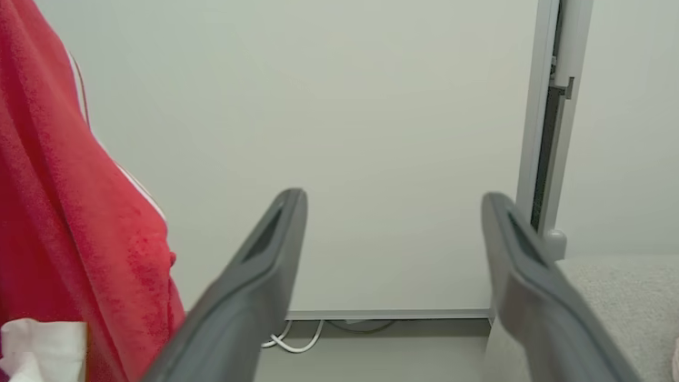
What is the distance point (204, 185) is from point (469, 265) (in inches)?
18.35

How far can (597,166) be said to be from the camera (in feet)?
2.207

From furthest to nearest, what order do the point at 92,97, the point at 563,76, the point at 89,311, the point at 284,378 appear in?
the point at 284,378 → the point at 92,97 → the point at 563,76 → the point at 89,311

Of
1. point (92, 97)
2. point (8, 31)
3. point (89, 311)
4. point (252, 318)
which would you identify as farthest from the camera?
point (92, 97)

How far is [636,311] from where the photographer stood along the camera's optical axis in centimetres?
35.6

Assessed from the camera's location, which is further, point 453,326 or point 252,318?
point 453,326

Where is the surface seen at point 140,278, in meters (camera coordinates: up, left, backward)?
(-0.035, 0.079, -0.188)

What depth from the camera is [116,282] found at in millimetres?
182

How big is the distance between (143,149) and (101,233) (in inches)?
23.71

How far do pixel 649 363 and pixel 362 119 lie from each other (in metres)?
0.490

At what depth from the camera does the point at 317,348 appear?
0.856 meters

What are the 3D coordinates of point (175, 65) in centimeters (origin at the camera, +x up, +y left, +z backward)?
(18.5, 23.8, -68.1)

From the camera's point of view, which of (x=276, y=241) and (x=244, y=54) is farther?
(x=244, y=54)

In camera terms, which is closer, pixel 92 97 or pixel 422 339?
pixel 92 97

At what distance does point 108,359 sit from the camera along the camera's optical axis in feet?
0.649

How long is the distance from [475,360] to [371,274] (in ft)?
0.823

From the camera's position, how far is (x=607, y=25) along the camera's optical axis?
58.8cm

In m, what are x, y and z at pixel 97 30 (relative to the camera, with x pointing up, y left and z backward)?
(0.231, 0.346, -0.673)

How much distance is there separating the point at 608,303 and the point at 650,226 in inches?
17.42

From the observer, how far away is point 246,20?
645mm

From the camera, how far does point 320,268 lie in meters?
0.795

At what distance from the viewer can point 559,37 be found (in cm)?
61.1

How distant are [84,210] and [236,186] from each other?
1.879 feet
